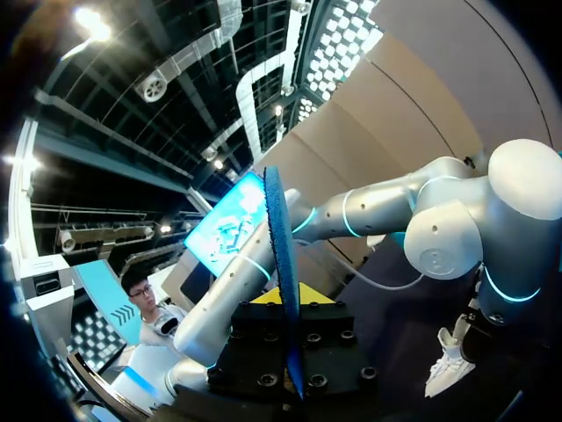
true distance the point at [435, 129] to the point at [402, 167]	78 cm
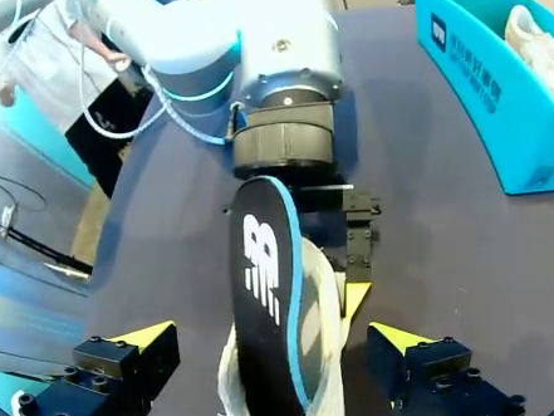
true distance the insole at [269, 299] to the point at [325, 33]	22 cm
